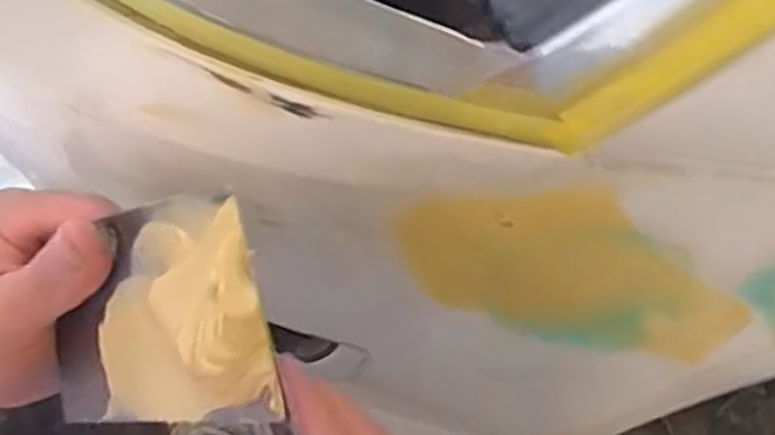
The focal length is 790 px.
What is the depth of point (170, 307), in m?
0.254
